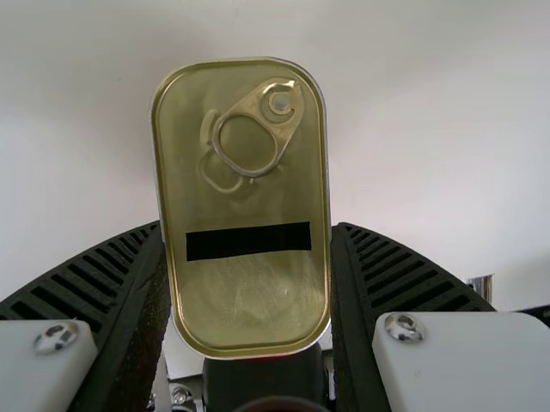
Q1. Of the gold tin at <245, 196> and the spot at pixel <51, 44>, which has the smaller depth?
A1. gold tin at <245, 196>

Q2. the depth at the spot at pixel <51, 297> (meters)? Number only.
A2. 0.082

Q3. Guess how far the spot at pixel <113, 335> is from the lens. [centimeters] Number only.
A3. 7.5

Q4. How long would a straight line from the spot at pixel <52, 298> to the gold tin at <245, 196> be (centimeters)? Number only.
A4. 6.0

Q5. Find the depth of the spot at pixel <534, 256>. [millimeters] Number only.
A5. 281

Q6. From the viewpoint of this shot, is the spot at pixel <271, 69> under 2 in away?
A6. no

